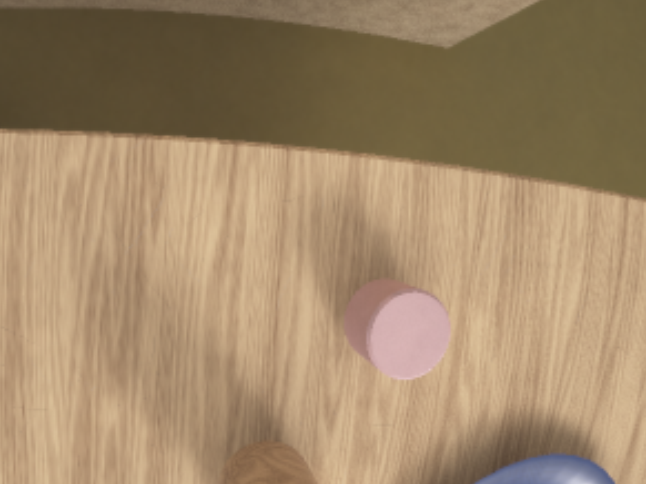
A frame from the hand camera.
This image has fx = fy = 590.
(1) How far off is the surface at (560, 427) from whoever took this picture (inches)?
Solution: 11.3
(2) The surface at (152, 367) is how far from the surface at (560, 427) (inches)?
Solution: 8.3
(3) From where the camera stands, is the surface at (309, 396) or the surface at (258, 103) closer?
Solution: surface at (309, 396)
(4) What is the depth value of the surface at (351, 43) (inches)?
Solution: 39.1
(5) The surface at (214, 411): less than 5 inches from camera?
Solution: no
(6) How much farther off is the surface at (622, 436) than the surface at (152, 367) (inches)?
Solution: 2.8
